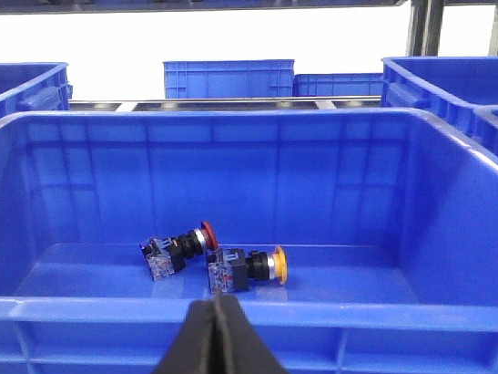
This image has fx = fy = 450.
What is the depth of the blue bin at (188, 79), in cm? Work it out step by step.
Real span ≈ 41.8 cm
Edge pixels: (165, 80), (292, 78)
Span in pixels = sqrt((292 - 165)^2 + (80 - 78)^2) = 127 px
Depth = focal length * real span / span in pixels = 450 * 41.8 / 127 = 148.1 cm
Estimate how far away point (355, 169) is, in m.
0.481
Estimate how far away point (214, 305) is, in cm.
10.7
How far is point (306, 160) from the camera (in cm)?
47.9
